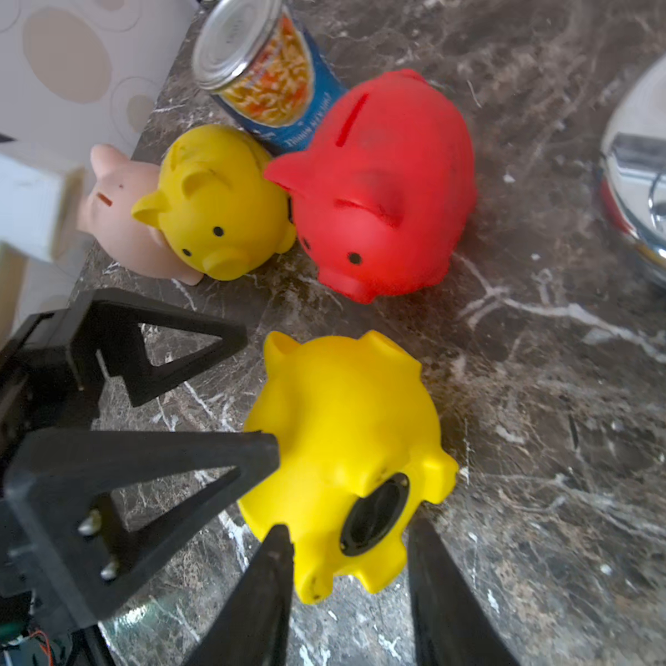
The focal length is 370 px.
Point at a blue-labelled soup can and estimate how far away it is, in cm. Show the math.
Location: (260, 65)
Edge pixels: (228, 111), (304, 29)
Size in the image = √((304 − 228)² + (111 − 29)²) = 112 px
True size ≈ 7.6 cm
Distance = focal length × true size / size in the image = 370 × 7.6 / 112 = 25.1 cm
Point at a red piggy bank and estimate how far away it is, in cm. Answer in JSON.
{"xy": [382, 188], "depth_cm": 17.1}
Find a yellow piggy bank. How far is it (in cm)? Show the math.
Location: (215, 209)
Edge pixels: (179, 255), (268, 154)
Size in the image = √((268 − 179)² + (255 − 154)²) = 135 px
True size ≈ 10.4 cm
Distance = focal length × true size / size in the image = 370 × 10.4 / 135 = 28.5 cm
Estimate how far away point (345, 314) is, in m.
0.29
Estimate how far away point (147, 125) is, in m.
0.57
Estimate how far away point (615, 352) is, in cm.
19.5
